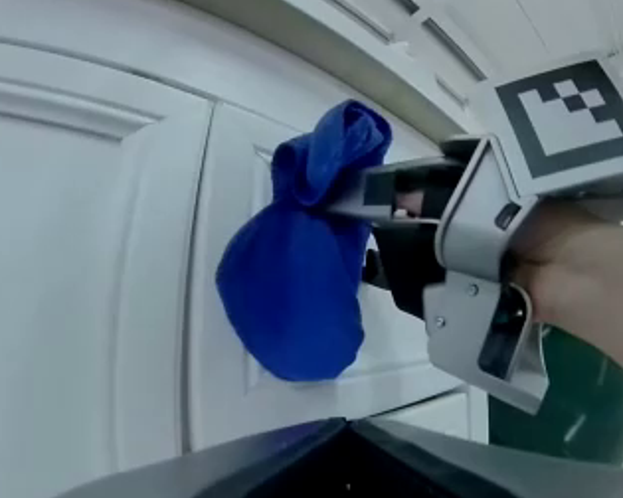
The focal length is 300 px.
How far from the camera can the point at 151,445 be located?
13.2 cm

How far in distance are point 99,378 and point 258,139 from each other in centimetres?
18.3

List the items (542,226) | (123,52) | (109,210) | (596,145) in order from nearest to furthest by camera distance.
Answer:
(596,145) → (542,226) → (109,210) → (123,52)

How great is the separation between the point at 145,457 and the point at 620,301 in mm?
234

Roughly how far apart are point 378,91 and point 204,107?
197 mm

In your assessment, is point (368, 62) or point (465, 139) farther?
point (368, 62)

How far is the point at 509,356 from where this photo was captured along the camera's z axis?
107 millimetres

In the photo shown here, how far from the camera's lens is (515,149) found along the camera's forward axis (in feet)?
0.32

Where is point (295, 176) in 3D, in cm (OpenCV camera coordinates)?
(-0.9, -4.2, 17.3)

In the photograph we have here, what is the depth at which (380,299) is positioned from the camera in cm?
25.6

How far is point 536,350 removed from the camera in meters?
0.12

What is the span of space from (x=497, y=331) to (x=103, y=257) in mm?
201

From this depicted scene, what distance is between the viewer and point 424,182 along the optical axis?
0.467 feet

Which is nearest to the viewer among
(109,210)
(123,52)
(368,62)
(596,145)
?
(596,145)

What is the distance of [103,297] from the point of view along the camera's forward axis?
0.14 m

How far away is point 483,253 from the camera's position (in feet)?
0.34

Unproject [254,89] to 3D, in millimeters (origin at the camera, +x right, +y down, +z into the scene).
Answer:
(-48, -128, 229)

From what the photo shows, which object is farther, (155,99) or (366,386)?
(366,386)

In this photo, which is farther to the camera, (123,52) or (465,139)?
(123,52)

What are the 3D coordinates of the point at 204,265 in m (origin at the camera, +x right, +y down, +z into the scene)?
(-0.064, 0.009, 0.175)

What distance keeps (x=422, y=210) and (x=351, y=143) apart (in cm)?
6.1

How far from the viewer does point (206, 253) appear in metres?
0.18

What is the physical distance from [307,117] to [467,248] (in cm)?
19.6
